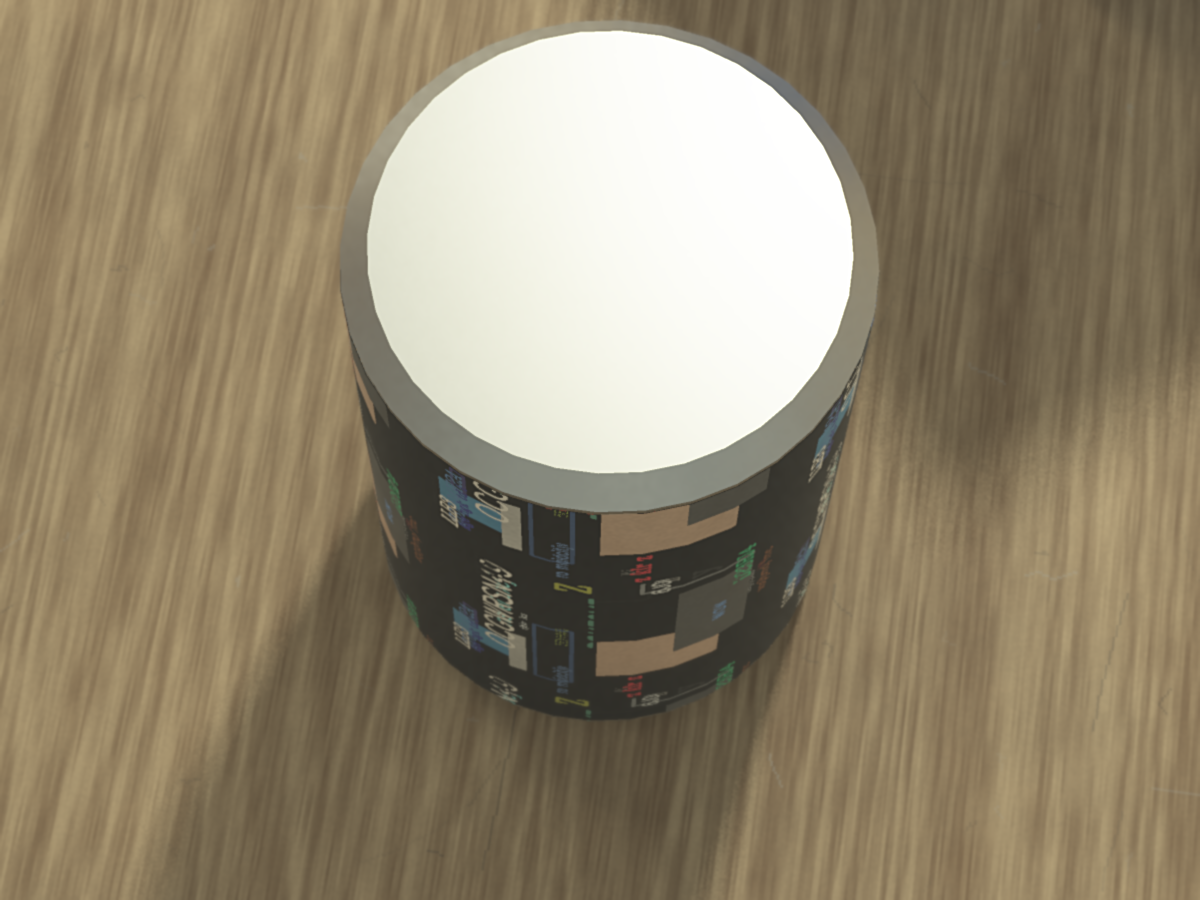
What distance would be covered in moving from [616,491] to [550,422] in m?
0.013

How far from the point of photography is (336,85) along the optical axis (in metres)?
0.541

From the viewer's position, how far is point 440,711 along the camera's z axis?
500 mm

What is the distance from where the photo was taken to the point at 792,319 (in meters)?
0.406

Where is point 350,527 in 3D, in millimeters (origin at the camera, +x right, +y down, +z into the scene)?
(-42, 13, 511)

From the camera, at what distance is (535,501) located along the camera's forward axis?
1.313ft

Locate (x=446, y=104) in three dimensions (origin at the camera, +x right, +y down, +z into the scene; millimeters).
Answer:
(-21, -48, 417)

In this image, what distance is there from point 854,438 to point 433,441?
0.436 ft

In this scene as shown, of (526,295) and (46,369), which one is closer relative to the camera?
(526,295)

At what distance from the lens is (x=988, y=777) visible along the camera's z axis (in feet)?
1.630

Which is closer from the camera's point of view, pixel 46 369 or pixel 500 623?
pixel 500 623

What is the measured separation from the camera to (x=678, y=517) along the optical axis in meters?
0.405

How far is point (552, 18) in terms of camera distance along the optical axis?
54.6 centimetres

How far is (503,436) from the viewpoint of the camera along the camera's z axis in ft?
1.310

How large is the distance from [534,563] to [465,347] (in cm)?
3.7

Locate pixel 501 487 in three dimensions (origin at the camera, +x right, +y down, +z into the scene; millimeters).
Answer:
(-13, 5, 401)

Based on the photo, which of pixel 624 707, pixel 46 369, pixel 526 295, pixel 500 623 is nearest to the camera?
pixel 526 295

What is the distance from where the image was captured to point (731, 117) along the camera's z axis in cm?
41.7

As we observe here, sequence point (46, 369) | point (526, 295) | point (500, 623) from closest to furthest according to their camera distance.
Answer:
point (526, 295) → point (500, 623) → point (46, 369)

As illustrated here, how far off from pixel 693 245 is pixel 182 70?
0.537 ft

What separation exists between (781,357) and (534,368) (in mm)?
33
